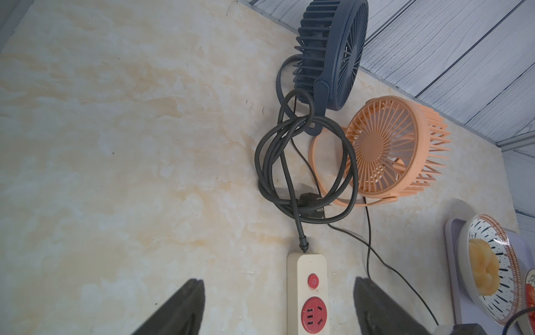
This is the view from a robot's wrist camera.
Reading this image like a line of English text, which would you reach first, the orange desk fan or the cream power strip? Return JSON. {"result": "the cream power strip"}
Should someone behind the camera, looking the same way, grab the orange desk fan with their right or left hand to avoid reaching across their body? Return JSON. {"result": "right"}
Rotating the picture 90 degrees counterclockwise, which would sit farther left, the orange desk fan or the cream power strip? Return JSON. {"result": "the orange desk fan"}
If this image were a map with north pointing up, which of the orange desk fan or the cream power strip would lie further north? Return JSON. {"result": "the orange desk fan"}
